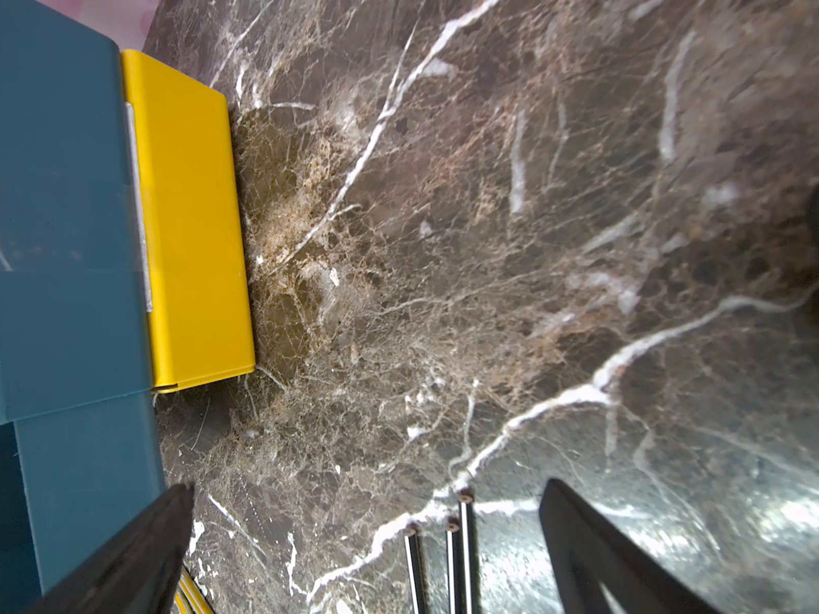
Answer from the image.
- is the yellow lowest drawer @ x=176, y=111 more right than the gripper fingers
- No
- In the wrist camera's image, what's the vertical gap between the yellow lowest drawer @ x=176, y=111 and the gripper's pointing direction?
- 9.5 cm up
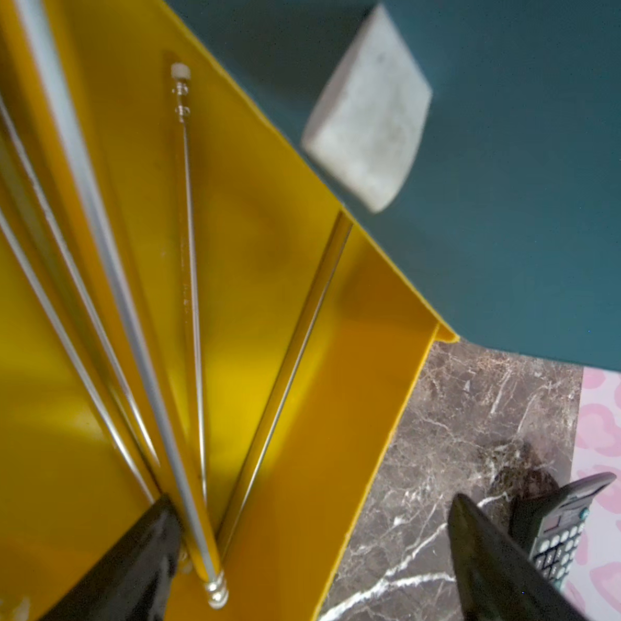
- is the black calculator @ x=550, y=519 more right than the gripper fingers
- Yes
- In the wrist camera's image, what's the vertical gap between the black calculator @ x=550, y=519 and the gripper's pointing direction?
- 20.6 cm down
